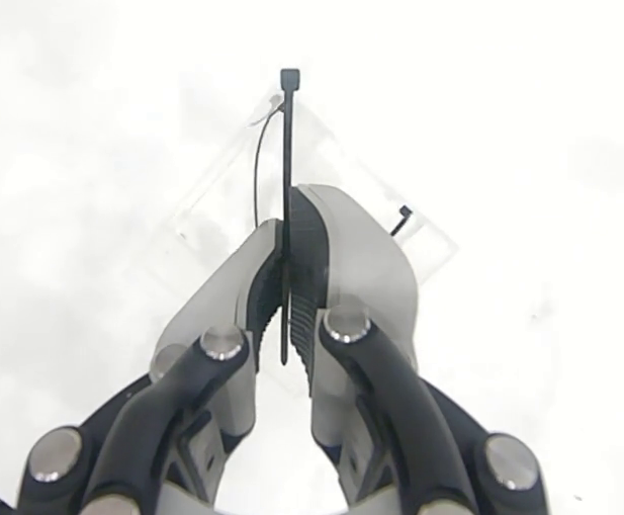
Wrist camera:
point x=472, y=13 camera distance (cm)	18
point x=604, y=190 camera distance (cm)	20
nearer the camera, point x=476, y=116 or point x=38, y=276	point x=476, y=116
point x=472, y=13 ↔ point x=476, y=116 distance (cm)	4
